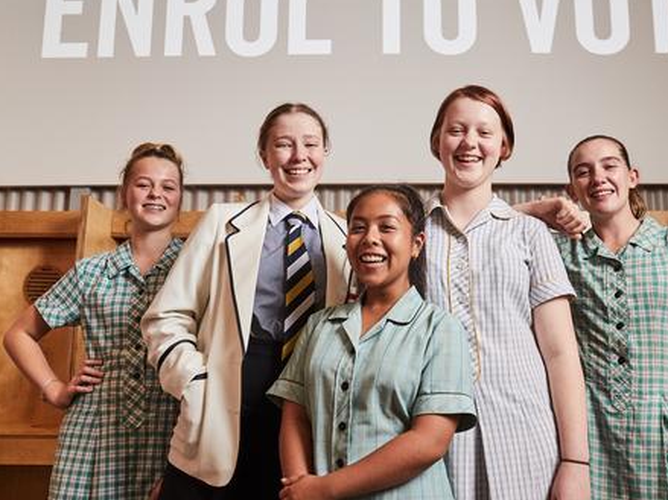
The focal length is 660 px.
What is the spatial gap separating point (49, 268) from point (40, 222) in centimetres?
24

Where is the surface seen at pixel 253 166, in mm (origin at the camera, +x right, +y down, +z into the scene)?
(-369, -384, 3064)

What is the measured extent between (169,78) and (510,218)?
216 cm

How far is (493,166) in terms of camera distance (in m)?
1.54

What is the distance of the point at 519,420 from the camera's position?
1.33 m

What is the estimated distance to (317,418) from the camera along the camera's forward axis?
1.27 m

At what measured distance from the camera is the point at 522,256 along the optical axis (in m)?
1.45

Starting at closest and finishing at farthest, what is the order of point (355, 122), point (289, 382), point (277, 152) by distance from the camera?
point (289, 382) → point (277, 152) → point (355, 122)

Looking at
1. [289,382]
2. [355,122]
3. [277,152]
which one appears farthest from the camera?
[355,122]

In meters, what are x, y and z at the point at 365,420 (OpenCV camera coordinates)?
(0.06, 0.32, 1.24)

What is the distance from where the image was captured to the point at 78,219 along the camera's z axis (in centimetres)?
304

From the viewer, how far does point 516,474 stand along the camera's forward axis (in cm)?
130

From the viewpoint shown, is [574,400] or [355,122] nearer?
[574,400]

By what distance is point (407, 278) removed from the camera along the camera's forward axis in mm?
1404

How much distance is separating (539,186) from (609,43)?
0.75 meters

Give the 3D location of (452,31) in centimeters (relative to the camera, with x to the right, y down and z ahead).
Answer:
(56, -103, 309)

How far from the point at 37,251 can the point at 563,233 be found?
2.54 metres

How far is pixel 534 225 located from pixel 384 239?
0.39m

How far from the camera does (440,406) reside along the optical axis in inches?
47.6

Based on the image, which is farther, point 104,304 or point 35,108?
point 35,108

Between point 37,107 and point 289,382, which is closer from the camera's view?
point 289,382

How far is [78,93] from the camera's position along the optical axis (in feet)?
10.4

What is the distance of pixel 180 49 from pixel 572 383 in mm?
2520
